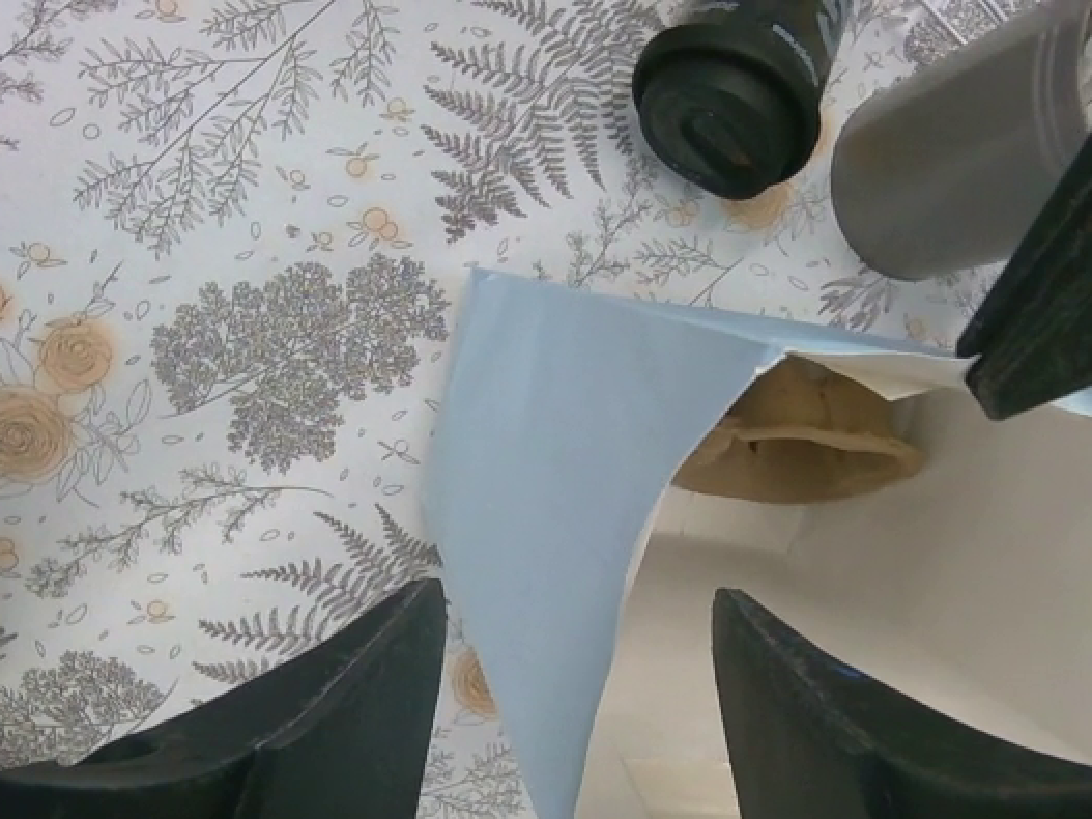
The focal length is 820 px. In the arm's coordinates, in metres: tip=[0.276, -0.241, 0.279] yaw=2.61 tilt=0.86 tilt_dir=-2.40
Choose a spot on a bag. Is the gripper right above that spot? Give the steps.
Bag: pixel (1051, 585)
Going straight down, the gripper lands at: (411, 509)
Gap right in the picture ≈ 0.202 m
Gap up in the picture ≈ -0.019 m
Picture right, in the arm's axes = (cos(yaw), sin(yaw)) = (cos(2.61), sin(2.61)) = (-0.862, 0.507)
Picture up, in the arm's axes = (-sin(yaw), cos(yaw)) = (-0.507, -0.862)
Move = gap right × picture right + gap up × picture up = 0.202 × (-0.862, 0.507) + (-0.019) × (-0.507, -0.862) = (-0.164, 0.119) m
New position = tip + move = (0.276, -0.241) + (-0.164, 0.119) = (0.112, -0.122) m
Length of the move = √((-0.164)² + 0.119²) = 0.203 m
Lined up (within 0.02 m)? 0.203 ≥ 0.02, so no
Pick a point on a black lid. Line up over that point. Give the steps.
Black lid: pixel (730, 115)
Going straight down, the gripper lands at: (411, 509)
Gap right in the picture ≈ 0.129 m
Gap up in the picture ≈ 0.173 m
Picture right, in the arm's axes = (cos(yaw), sin(yaw)) = (cos(2.61), sin(2.61)) = (-0.862, 0.507)
Picture up, in the arm's axes = (-sin(yaw), cos(yaw)) = (-0.507, -0.862)
Move = gap right × picture right + gap up × picture up = 0.129 × (-0.862, 0.507) + 0.173 × (-0.507, -0.862) = (-0.199, -0.084) m
New position = tip + move = (0.276, -0.241) + (-0.199, -0.084) = (0.077, -0.325) m
Length of the move = √((-0.199)² + (-0.084)²) = 0.216 m
Lined up already (within 0.02 m)? 0.216 ≥ 0.02, so no
